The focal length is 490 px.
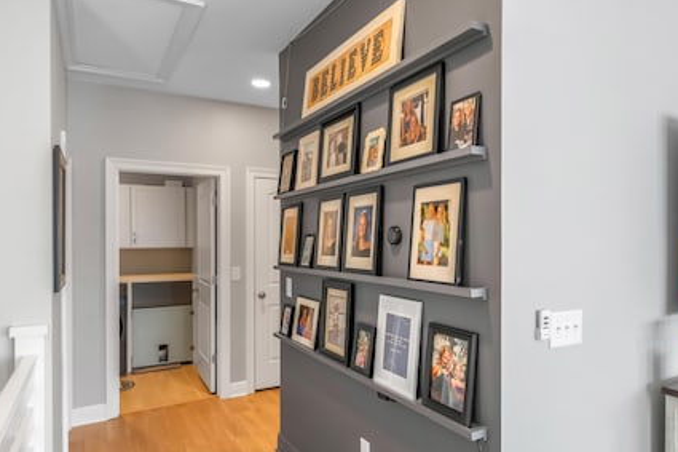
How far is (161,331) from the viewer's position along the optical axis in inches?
210

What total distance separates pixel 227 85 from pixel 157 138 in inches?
29.4

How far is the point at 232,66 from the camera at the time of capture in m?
3.47

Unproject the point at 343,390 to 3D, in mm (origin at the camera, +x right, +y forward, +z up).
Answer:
(29, 2349, -800)

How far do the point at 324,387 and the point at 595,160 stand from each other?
1.72 metres

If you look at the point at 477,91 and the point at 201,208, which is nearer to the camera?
the point at 477,91

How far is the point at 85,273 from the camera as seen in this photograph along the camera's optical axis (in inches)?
153

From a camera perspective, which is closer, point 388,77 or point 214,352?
point 388,77

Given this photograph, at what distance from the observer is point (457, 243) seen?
5.05 feet

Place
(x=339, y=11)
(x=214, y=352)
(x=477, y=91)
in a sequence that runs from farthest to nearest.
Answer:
(x=214, y=352) → (x=339, y=11) → (x=477, y=91)

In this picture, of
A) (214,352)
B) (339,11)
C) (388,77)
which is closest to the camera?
(388,77)

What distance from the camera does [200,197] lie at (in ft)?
15.7

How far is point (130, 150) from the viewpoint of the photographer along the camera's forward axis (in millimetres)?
4038

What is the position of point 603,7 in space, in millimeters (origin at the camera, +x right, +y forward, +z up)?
(929, 1648, 765)

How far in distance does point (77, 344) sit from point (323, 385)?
2246 millimetres

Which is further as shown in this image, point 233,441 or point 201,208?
point 201,208

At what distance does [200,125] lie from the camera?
14.0ft

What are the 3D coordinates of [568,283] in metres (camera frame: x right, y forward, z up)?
(0.76, 1.53, -0.19)

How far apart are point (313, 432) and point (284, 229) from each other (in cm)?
117

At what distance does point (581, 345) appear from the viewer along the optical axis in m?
1.55

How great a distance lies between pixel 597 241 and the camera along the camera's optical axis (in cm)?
161

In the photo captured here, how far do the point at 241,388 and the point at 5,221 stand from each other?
260cm

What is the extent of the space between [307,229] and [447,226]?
126 cm
